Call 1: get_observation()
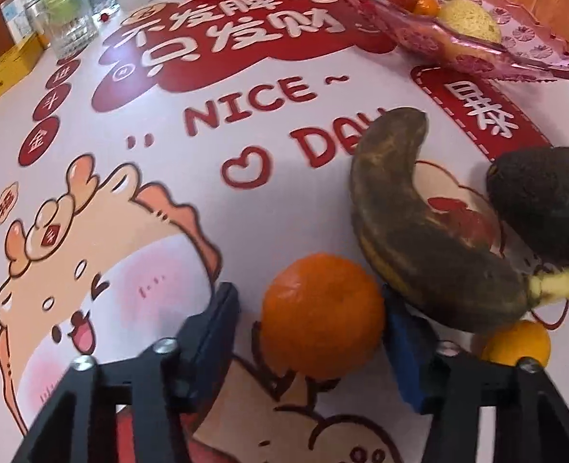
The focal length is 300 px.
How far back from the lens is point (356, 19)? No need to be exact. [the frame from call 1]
10 inches

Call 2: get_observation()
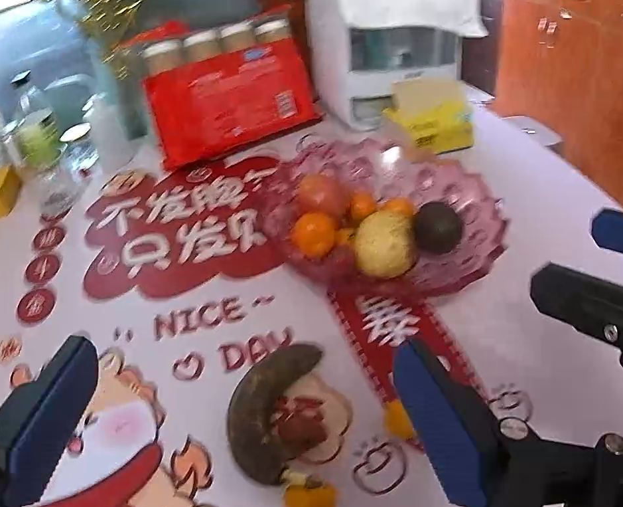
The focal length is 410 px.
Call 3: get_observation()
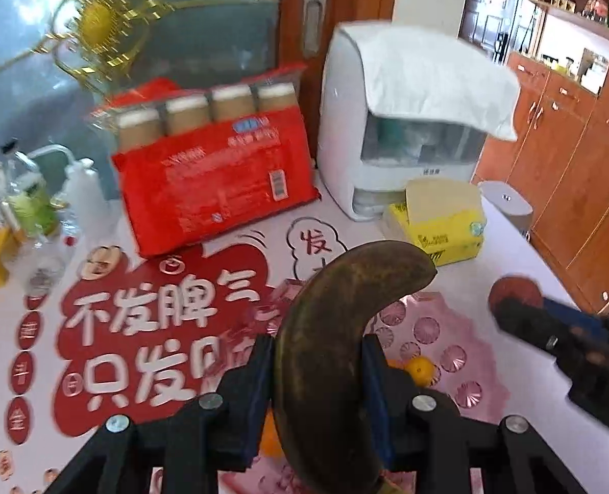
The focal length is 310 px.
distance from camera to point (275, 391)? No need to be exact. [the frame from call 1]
4 inches

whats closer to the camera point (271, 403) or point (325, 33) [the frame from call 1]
point (271, 403)

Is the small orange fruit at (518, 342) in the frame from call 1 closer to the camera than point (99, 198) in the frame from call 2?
yes

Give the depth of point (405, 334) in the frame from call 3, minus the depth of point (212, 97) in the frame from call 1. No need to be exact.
5 inches

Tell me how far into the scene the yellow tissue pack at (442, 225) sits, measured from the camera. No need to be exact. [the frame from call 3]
16 inches

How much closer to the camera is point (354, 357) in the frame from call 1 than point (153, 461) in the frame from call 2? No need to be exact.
8 inches

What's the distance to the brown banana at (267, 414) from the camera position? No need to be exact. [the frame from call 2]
12 inches

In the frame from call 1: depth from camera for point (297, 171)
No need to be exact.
6 inches

